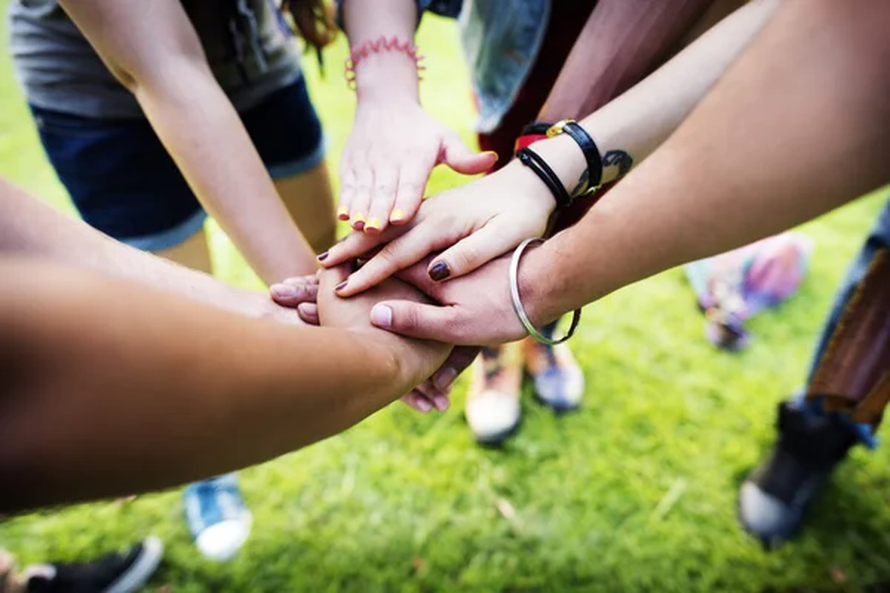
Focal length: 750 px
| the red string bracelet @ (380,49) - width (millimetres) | 64 |
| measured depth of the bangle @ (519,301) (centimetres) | 56.8 |
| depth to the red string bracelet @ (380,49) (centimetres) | 66.6 |
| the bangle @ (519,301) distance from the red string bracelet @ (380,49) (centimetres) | 27.0 |
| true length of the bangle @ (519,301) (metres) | 0.081 |
